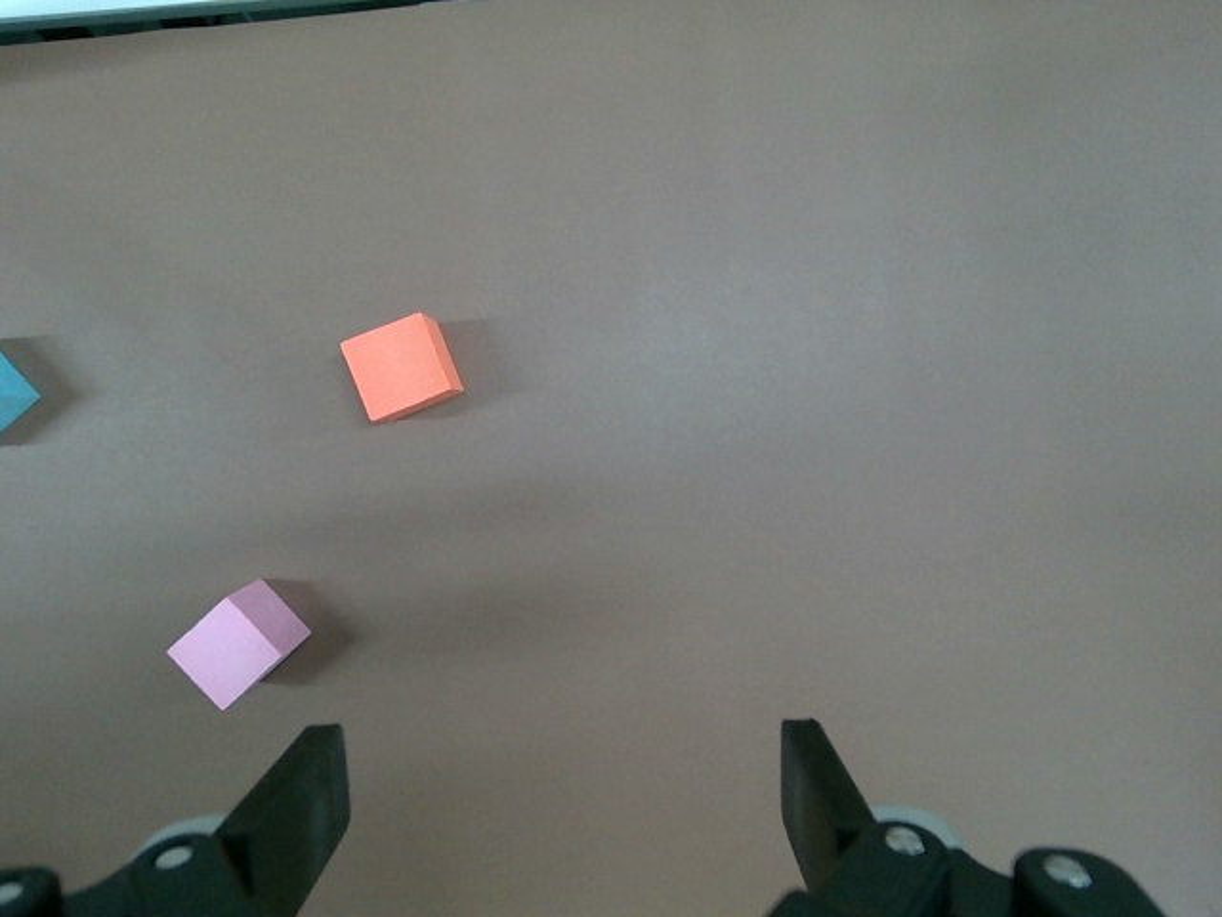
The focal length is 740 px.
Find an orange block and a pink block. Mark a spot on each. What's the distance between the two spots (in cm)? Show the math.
Orange block: pixel (401, 367), depth ≈ 52.1 cm
Pink block: pixel (239, 642), depth ≈ 52.0 cm
Gap in the image plane ≈ 22.7 cm
Depth gap = 52.1 − 52.0 = 0.1 cm
Total distance = √(gap in the image plane² + depth gap²) = √(22.7² + 0.1²) = 22.7 cm
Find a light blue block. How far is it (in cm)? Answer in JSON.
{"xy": [10, 394], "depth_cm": 55.0}
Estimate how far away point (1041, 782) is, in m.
0.613
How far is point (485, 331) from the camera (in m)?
0.578
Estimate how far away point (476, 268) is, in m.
0.574
